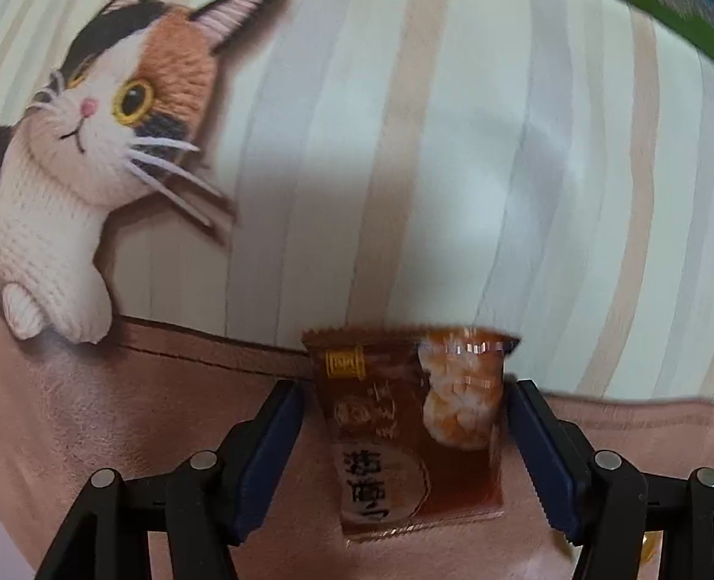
[request] What's the distance to pixel (672, 106) from the camera position in inches? Roughly is fine. Number only.
[reply] 3
[request] Please report the distance between the lens and pixel (265, 435). [inches] Roughly is fine. Number only.
[reply] 3
[request] How far off is pixel (464, 75) from whoever took this picture in inches? Roughly is fine. Number only.
[reply] 3
[request] Please report the distance between the lens and pixel (592, 95). [inches] Roughly is fine. Number only.
[reply] 3
[request] What distance is pixel (613, 86) from the camera at in inches? Roughly is fine. Number only.
[reply] 3
